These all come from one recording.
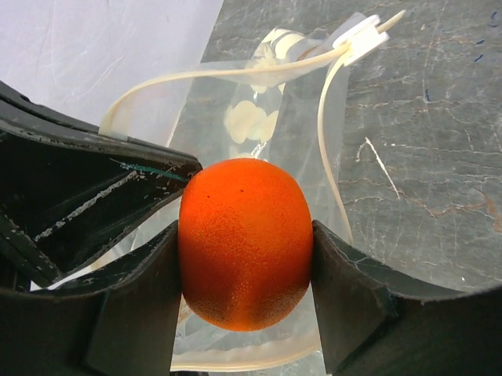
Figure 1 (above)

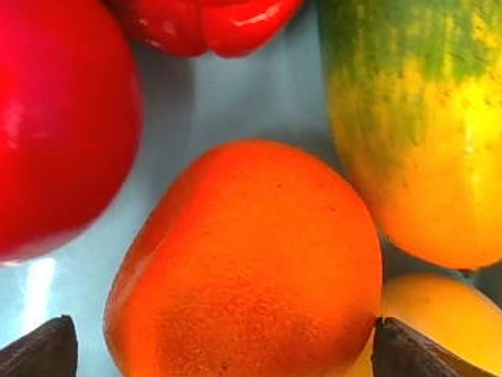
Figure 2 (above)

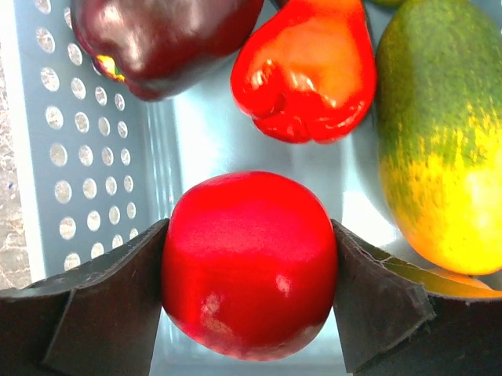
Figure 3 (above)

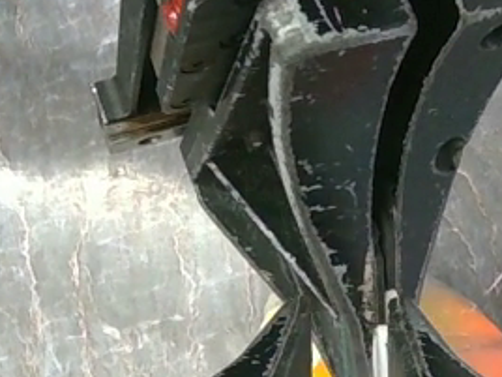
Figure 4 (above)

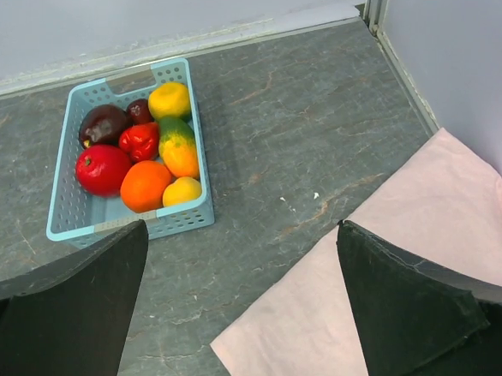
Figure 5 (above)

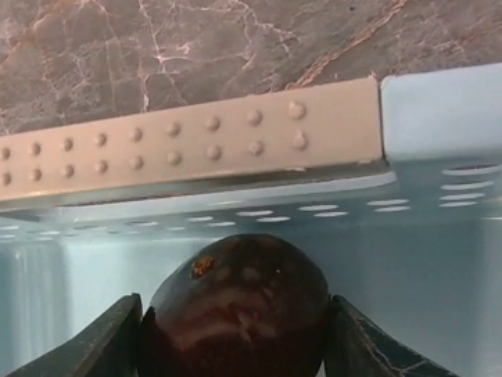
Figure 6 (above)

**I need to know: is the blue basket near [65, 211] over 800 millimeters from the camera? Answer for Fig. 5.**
Nope.

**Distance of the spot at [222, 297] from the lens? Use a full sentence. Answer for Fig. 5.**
Measured from the camera, the spot at [222, 297] is 418 millimeters away.

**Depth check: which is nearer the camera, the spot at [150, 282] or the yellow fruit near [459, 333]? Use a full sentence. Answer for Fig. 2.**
Of the spot at [150, 282] and the yellow fruit near [459, 333], nearest the camera position is the spot at [150, 282].

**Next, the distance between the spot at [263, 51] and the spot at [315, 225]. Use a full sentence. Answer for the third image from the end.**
A straight line from the spot at [263, 51] to the spot at [315, 225] would be 40 millimeters long.

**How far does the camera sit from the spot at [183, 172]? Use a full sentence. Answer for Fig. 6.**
Seen from the camera, the spot at [183, 172] lies at a depth of 80 millimeters.

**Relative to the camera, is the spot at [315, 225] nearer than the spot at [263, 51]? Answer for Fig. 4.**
Nope.

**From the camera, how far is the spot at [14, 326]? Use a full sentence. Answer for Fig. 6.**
The camera sees the spot at [14, 326] at a depth of 182 millimeters.

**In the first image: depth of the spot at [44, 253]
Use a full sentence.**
Relative to the camera, the spot at [44, 253] sits at a depth of 119 millimeters.

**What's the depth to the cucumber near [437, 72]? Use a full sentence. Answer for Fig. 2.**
The camera's distance to the cucumber near [437, 72] comes out to 136 millimeters.

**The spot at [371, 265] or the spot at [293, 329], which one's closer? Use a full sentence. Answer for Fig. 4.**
For the spot at [293, 329] versus the spot at [371, 265], closer to the camera is the spot at [293, 329].

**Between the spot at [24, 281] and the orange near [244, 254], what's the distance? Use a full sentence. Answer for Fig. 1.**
The spot at [24, 281] and the orange near [244, 254] sit about 88 millimeters from each other.

